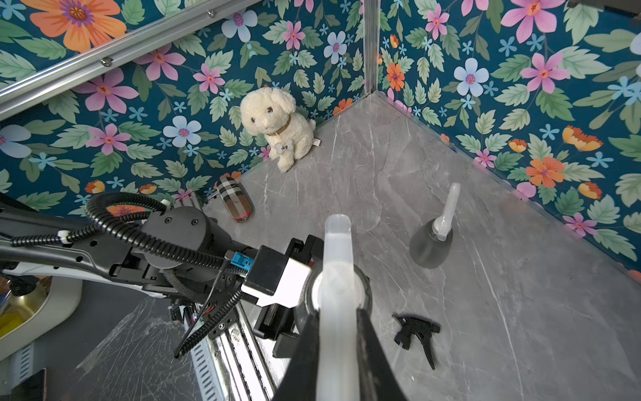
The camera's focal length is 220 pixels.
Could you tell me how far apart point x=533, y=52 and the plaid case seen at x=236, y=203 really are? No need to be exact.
0.75 metres

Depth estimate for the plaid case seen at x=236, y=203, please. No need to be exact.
0.65 metres

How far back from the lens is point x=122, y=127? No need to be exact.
0.51 metres

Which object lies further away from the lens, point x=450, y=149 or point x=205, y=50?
point x=450, y=149

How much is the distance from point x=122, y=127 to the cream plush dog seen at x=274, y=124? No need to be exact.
0.34 metres

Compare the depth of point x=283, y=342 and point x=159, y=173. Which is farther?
point x=159, y=173

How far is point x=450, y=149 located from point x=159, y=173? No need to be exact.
0.84 metres

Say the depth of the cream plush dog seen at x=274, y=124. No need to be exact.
0.61 metres

